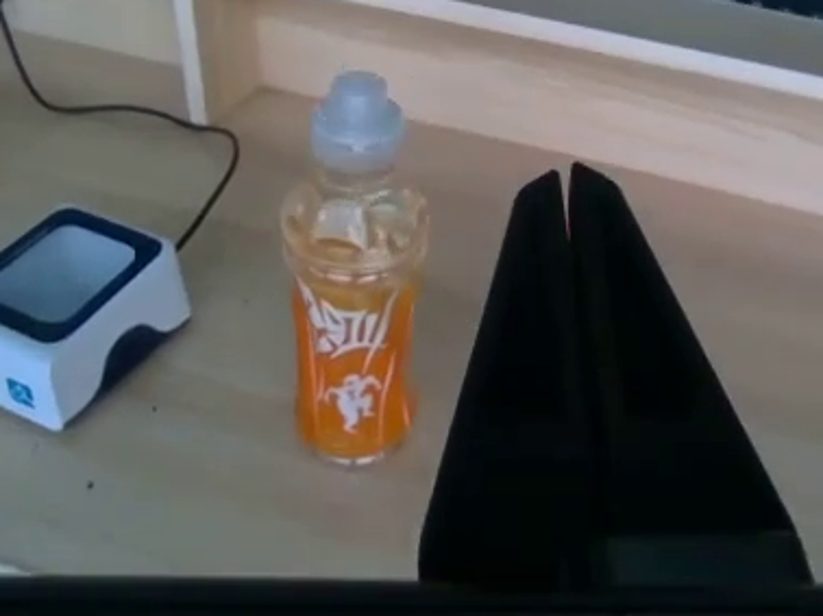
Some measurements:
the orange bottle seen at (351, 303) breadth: 5.7 centimeters
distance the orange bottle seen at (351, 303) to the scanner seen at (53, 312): 19.3 centimeters
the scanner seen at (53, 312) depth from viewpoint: 38.8 centimeters
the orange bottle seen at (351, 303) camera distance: 31.9 centimeters
